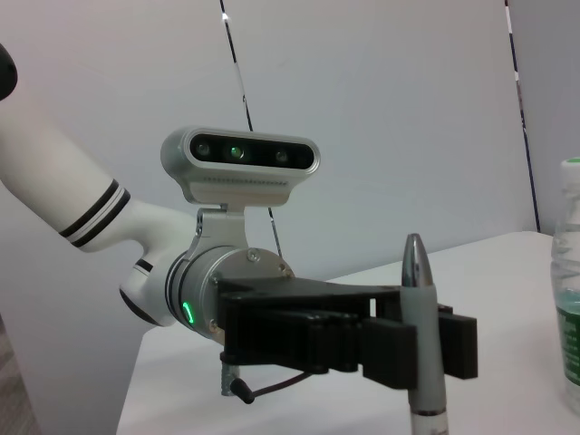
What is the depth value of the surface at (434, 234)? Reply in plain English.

Looks like 82.2 cm.

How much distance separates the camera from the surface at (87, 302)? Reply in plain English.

76.1 cm, roughly.

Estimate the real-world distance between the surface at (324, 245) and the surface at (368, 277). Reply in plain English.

My estimate is 8.2 cm.

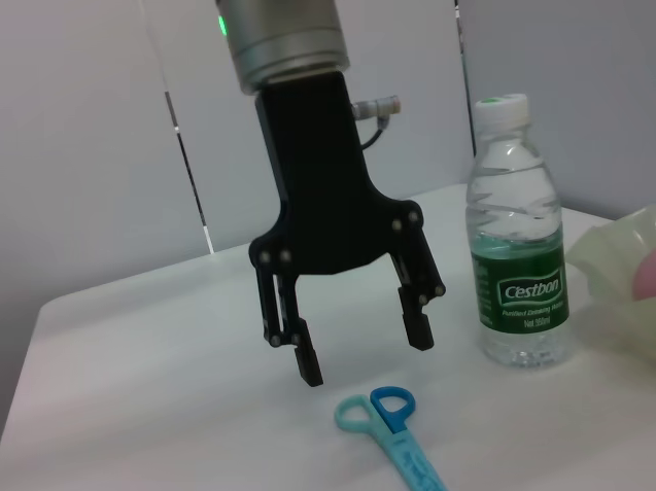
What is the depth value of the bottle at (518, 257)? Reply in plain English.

Looks like 39.0 cm.

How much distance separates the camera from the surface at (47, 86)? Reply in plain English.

73.7 cm, roughly.

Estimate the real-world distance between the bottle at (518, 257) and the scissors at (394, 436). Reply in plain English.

My estimate is 13.4 cm.

